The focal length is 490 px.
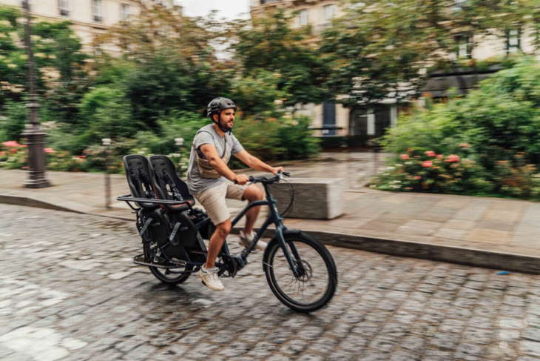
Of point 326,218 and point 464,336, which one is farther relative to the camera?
point 326,218

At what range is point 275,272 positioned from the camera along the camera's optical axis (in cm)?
423

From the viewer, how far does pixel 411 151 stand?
31.6 ft

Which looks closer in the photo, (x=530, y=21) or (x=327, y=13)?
(x=530, y=21)

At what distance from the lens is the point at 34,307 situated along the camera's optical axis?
4.32 meters

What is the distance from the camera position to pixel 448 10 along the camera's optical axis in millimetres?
17547

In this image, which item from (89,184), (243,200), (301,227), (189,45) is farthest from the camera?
(189,45)

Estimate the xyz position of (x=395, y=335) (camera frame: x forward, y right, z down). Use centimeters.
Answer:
(366, 94, 115)

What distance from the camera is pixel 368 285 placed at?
15.7 feet

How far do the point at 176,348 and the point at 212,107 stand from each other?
6.39ft

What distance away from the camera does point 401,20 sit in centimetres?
1733

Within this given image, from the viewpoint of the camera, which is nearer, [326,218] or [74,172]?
[326,218]

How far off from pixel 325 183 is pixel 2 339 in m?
4.76

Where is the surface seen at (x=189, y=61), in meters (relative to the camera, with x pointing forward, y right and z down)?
(16.42, -2.72, -3.99)

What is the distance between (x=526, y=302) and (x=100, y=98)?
15529 mm

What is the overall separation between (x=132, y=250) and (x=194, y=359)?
10.7 feet

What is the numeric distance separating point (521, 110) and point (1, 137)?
1619 cm

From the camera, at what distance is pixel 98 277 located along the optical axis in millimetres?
5203

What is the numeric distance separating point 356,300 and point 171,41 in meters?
14.5

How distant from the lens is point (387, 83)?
21.8m

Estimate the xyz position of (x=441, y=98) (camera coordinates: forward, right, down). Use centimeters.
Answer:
(1284, 449, -213)

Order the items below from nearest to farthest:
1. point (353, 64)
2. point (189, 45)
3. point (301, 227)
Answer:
point (301, 227), point (189, 45), point (353, 64)

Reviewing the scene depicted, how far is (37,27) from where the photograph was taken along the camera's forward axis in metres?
22.9
